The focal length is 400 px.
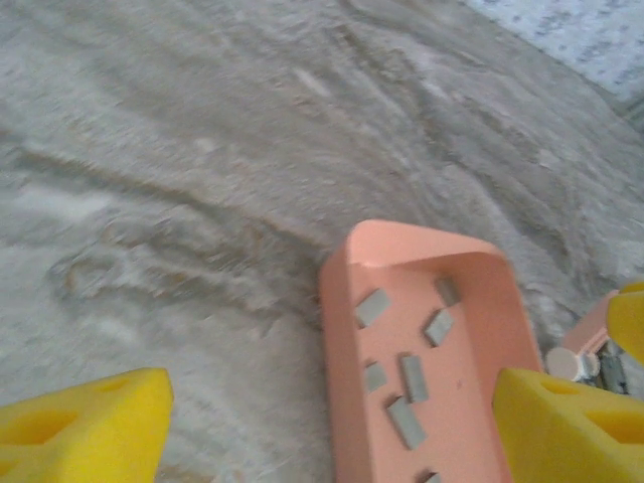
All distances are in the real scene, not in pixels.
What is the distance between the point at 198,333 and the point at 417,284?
149 millimetres

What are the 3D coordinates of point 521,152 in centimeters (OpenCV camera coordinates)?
(21.7, -10.0, 43.6)

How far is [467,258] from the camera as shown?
0.867 feet

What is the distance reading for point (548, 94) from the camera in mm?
553

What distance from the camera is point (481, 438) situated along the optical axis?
0.244m

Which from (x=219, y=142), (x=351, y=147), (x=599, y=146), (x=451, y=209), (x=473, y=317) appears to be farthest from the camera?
(x=599, y=146)

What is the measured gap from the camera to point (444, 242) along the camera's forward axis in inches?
9.77

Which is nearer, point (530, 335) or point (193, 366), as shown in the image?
point (193, 366)

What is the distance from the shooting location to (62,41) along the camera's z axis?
8.45 inches

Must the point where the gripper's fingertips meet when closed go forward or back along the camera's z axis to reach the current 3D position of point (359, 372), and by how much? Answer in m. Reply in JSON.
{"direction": "forward", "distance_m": 0.082}

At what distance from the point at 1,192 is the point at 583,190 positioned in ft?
1.802

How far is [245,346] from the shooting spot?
0.647ft

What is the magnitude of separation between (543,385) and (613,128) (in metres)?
0.732

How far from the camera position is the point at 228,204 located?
22.6 cm

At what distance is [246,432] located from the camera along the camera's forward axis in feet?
0.594

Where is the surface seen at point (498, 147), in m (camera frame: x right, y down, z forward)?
(0.181, -0.100, 0.414)

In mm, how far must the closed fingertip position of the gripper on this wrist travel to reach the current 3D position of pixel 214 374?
110

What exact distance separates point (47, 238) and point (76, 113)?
72 mm

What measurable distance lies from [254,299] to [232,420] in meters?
0.059

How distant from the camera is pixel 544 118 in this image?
50.9 cm

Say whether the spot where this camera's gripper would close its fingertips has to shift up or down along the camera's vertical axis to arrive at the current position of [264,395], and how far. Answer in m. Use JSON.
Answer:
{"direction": "down", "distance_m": 0.040}

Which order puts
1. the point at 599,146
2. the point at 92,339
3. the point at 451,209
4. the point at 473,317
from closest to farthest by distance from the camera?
the point at 92,339
the point at 473,317
the point at 451,209
the point at 599,146

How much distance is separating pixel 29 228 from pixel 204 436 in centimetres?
11.9

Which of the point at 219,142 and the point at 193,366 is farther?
the point at 219,142

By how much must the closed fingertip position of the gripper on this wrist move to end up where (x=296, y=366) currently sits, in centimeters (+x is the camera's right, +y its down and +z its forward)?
(-1.7, 3.0, 11.3)

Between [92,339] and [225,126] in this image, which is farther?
[225,126]

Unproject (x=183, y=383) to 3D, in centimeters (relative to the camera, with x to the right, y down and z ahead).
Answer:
(-6.4, 6.4, 17.6)
